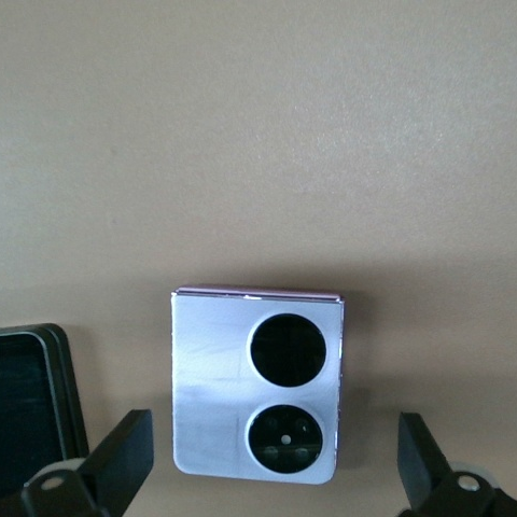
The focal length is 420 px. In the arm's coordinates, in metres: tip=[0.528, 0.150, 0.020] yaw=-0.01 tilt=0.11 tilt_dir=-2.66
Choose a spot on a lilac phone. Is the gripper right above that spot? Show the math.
Lilac phone: at (256, 383)
Spot straight below the gripper: (282, 402)
Offset right in the picture: about -0.011 m
Offset up in the picture: about 0.008 m
Picture right, in the arm's axes = (cos(yaw), sin(yaw)) = (cos(-0.01), sin(-0.01)) = (1.000, -0.010)
Picture up, in the arm's axes = (-sin(yaw), cos(yaw)) = (0.010, 1.000)
Move = offset right * picture right + offset up * picture up = -0.011 * (1.000, -0.010) + 0.008 * (0.010, 1.000) = (-0.011, 0.008) m
New position = tip + move = (0.528, 0.150) + (-0.011, 0.008) = (0.517, 0.158) m
Distance to move = sqrt((-0.011)^2 + 0.008^2) = 0.014 m
Lined up (within 0.02 m)? 0.014 < 0.02, so yes
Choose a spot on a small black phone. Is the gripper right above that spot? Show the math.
Small black phone: at (14, 393)
Spot straight below the gripper: (282, 402)
Offset right in the picture: about -0.126 m
Offset up in the picture: about 0.001 m
Picture right, in the arm's axes = (cos(yaw), sin(yaw)) = (cos(-0.01), sin(-0.01)) = (1.000, -0.010)
Picture up, in the arm's axes = (-sin(yaw), cos(yaw)) = (0.010, 1.000)
Move = offset right * picture right + offset up * picture up = -0.126 * (1.000, -0.010) + 0.001 * (0.010, 1.000) = (-0.126, 0.002) m
New position = tip + move = (0.528, 0.150) + (-0.126, 0.002) = (0.402, 0.152) m
Distance to move = sqrt((-0.126)^2 + 0.002^2) = 0.126 m
Lined up (within 0.02 m)? 0.126 >= 0.02, so no
